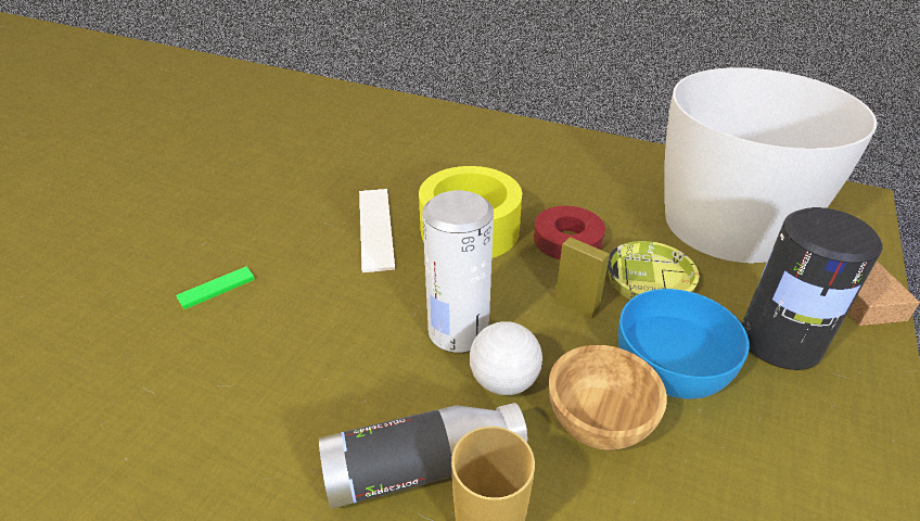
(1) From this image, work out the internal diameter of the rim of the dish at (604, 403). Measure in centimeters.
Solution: 7.5
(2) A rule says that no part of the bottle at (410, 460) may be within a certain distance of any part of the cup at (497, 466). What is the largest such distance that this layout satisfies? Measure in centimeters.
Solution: 0.7
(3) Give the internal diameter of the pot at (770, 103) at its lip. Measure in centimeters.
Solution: 17.4
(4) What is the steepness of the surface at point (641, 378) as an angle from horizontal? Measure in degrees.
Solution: 78
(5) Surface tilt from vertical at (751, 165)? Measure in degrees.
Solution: 4
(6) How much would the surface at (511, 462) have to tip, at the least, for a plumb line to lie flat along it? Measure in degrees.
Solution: 2
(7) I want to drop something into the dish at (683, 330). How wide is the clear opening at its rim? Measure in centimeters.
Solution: 9.7
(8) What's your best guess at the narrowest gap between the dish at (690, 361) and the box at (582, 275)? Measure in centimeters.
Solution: 2.6
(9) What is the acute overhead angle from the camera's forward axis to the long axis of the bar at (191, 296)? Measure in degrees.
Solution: 52
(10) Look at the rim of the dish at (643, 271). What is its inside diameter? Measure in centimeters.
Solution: 7.8
